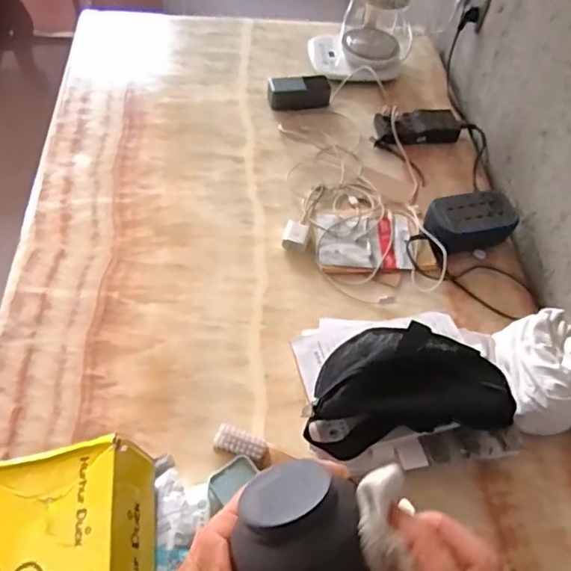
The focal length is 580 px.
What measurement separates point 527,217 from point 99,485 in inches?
32.56

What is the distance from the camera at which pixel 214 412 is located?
0.831 meters

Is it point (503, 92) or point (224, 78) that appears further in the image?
point (224, 78)

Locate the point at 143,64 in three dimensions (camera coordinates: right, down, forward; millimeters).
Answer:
(-321, -500, 1305)

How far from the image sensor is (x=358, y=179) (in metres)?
1.109

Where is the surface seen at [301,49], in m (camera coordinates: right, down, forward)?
(0.038, -0.556, 1.360)

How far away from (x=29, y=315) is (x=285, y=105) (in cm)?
66.5

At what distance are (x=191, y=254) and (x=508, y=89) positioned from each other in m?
0.691

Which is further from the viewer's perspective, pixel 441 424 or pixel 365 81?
pixel 365 81

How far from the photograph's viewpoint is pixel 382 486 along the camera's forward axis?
26.0cm

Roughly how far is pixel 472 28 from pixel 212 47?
596 millimetres

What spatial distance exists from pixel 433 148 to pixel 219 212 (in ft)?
1.532

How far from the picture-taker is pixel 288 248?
3.295 feet

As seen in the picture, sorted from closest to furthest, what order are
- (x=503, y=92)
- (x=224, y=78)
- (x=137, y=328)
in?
(x=137, y=328) → (x=503, y=92) → (x=224, y=78)

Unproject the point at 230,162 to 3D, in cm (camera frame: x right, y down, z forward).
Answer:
(-10.8, -24.2, 113.5)

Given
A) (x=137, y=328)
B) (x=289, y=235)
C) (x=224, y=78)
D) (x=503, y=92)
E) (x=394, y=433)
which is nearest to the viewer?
(x=394, y=433)

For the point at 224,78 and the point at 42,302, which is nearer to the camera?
the point at 42,302

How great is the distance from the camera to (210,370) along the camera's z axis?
0.852 m

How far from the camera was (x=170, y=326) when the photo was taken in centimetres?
89.4

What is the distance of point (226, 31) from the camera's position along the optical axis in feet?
4.613

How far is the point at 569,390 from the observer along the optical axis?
0.798m

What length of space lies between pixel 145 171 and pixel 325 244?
1.234ft

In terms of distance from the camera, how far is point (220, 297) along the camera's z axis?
3.059 feet
